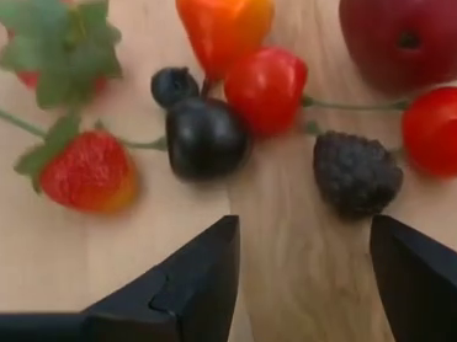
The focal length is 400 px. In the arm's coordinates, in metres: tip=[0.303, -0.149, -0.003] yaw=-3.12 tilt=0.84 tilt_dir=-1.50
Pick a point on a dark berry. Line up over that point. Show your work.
Dark berry: at (354, 164)
Spot straight below the gripper: (312, 240)
Gap right in the picture ≈ 0.011 m
Gap up in the picture ≈ 0.016 m
Picture right, in the arm's axes = (cos(yaw), sin(yaw)) = (cos(-3.12), sin(-3.12)) = (-1.000, -0.022)
Picture up, in the arm's axes = (-sin(yaw), cos(yaw)) = (0.022, -1.000)
Move = gap right · picture right + gap up · picture up = 0.011 · (-1.000, -0.022) + 0.016 · (0.022, -1.000) = (-0.011, -0.016) m
New position = tip + move = (0.303, -0.149) + (-0.011, -0.016) = (0.292, -0.165) m
Length of the move = √((-0.011)² + (-0.016)²) = 0.019 m
Already lined up (within 0.02 m)? 0.019 < 0.02, so yes
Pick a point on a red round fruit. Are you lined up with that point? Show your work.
Red round fruit: at (450, 128)
Spot straight below the gripper: (312, 240)
Gap right in the picture ≈ 0.039 m
Gap up in the picture ≈ 0.025 m
Picture right, in the arm's axes = (cos(yaw), sin(yaw)) = (cos(-3.12), sin(-3.12)) = (-1.000, -0.022)
Picture up, in the arm's axes = (-sin(yaw), cos(yaw)) = (0.022, -1.000)
Move = gap right · picture right + gap up · picture up = 0.039 · (-1.000, -0.022) + 0.025 · (0.022, -1.000) = (-0.038, -0.026) m
New position = tip + move = (0.303, -0.149) + (-0.038, -0.026) = (0.265, -0.175) m
Length of the move = √((-0.038)² + (-0.026)²) = 0.046 m
Lined up (within 0.02 m)? 0.046 ≥ 0.02, so no
